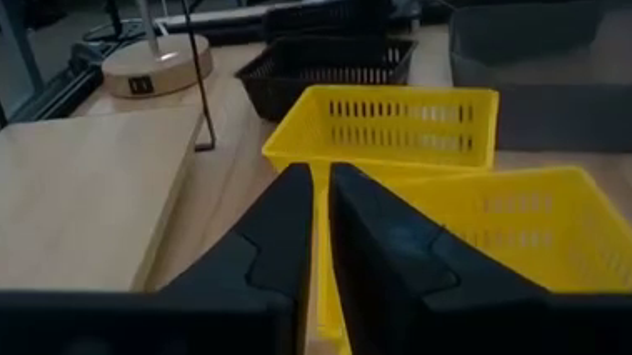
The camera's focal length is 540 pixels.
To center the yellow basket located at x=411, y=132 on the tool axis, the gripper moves 9.7 centimeters right and 12.3 centimeters down.
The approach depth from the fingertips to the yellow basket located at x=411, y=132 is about 31.2 centimeters.
